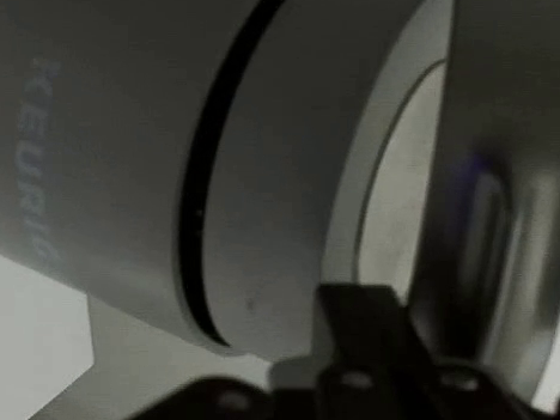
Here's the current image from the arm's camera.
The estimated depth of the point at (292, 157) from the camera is 186 mm.
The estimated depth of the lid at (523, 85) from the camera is 159 mm.
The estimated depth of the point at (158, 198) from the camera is 196 mm.
